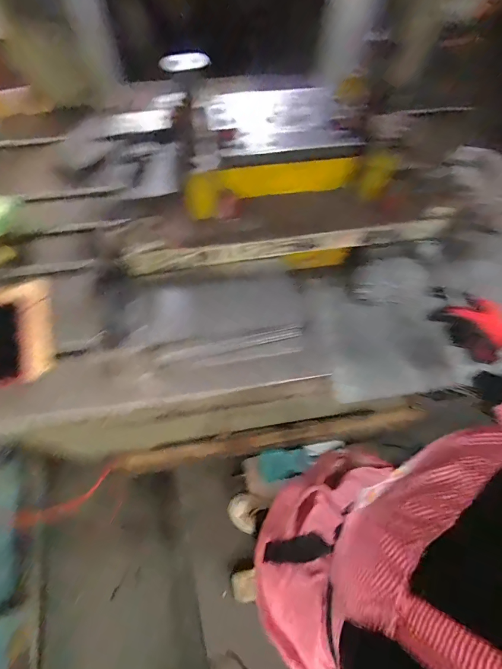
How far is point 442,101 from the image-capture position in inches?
38.86

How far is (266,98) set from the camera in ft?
2.029

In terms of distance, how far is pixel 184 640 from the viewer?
4.587ft

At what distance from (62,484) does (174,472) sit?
1.515 ft

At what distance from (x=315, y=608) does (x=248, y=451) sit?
3.019ft

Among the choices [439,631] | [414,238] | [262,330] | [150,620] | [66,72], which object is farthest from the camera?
[150,620]

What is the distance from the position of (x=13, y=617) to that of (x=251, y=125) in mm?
1568

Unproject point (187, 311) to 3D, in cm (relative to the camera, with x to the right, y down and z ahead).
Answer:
(-10.5, -3.8, 57.4)

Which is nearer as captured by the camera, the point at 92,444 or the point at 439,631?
the point at 439,631

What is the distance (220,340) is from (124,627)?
4.628 feet

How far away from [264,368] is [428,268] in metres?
0.379

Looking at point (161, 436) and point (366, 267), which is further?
point (161, 436)

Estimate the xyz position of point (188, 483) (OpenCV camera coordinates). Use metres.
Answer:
(-0.292, 0.695, 1.628)

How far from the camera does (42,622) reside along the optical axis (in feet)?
3.979

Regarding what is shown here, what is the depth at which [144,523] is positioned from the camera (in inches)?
60.64

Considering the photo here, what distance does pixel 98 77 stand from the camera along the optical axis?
986 millimetres

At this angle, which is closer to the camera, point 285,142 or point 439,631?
point 439,631

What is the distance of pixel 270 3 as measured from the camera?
80.8 centimetres

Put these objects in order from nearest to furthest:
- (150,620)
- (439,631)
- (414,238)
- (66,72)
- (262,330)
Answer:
1. (439,631)
2. (262,330)
3. (414,238)
4. (66,72)
5. (150,620)

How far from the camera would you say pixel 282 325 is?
604 millimetres

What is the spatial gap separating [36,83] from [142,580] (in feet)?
5.975

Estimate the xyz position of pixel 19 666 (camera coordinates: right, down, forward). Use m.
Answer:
(-0.706, 1.015, 1.067)

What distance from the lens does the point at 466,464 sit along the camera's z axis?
0.269 m
